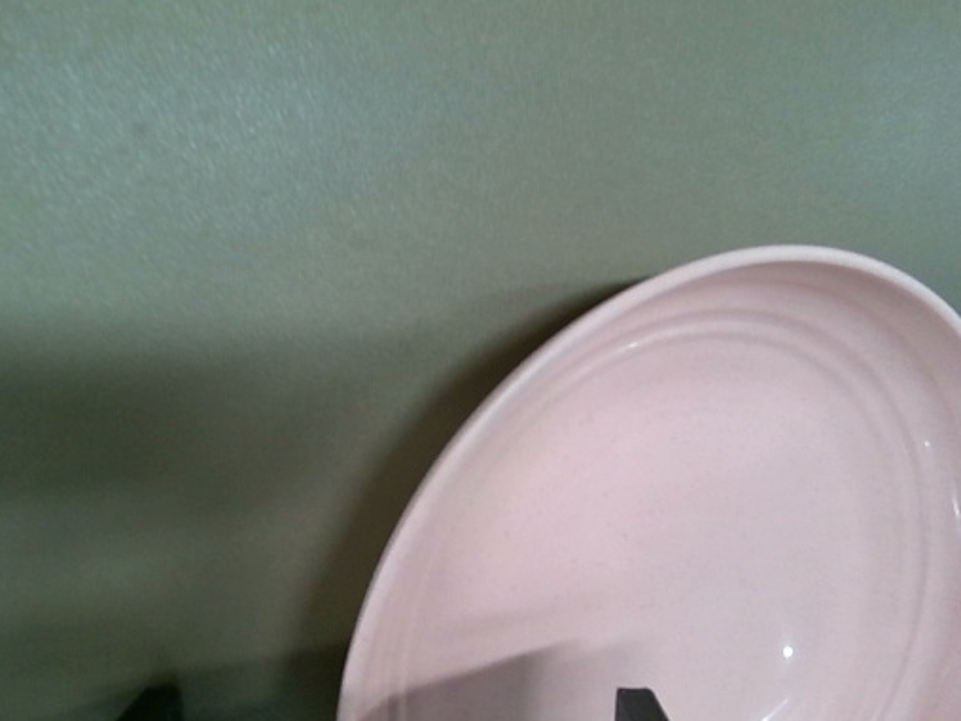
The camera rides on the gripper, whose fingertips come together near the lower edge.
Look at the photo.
fingertip approach distance the pastel pink plate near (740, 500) (cm) = 2.7
lateral correction for the pastel pink plate = right
wrist cam up-down from the gripper's centerline to the pastel pink plate (cm) = up: 4.2
